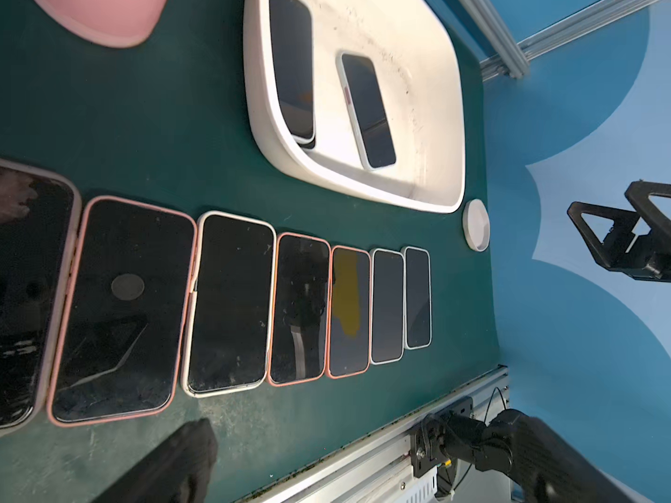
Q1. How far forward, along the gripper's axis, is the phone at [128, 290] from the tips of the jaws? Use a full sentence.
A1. The approach-axis offset between the TCP and the phone at [128, 290] is 13.0 centimeters.

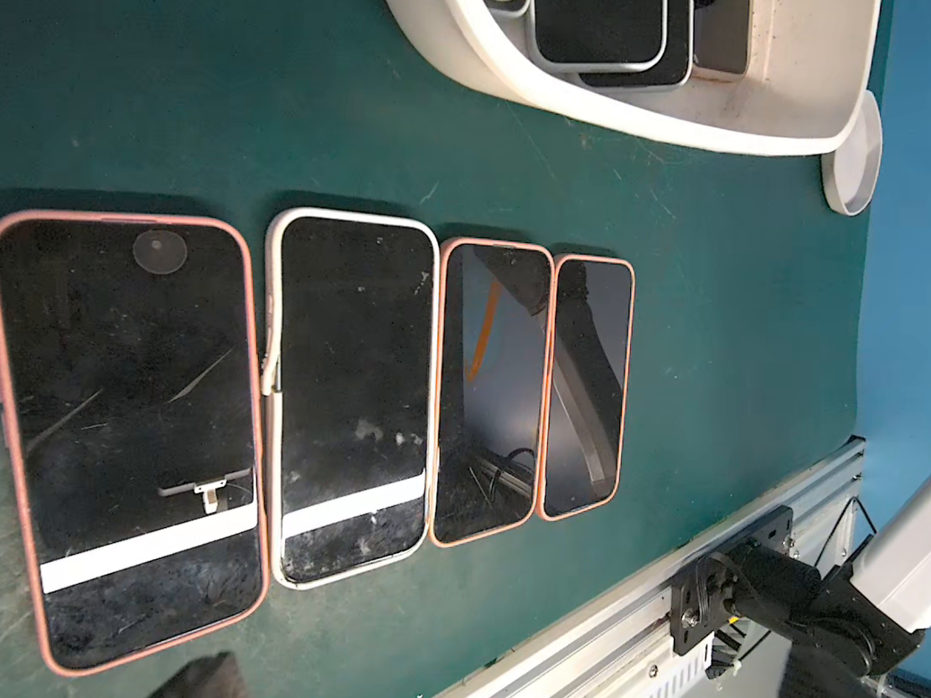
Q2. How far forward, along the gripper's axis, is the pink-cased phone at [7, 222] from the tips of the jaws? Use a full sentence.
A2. The approach-axis offset between the TCP and the pink-cased phone at [7, 222] is 10.4 centimeters.

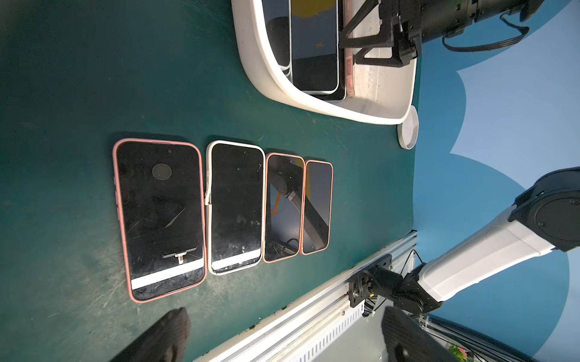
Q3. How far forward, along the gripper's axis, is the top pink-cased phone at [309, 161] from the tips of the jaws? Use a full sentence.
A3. The approach-axis offset between the TCP and the top pink-cased phone at [309, 161] is 25.7 centimeters.

